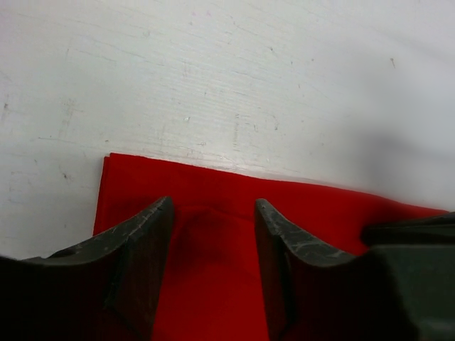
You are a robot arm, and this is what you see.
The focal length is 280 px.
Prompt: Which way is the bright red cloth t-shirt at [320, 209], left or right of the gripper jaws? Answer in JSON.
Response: {"estimate": "right"}

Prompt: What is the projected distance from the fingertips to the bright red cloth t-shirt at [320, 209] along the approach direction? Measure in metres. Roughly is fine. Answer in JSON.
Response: {"estimate_m": 0.03}

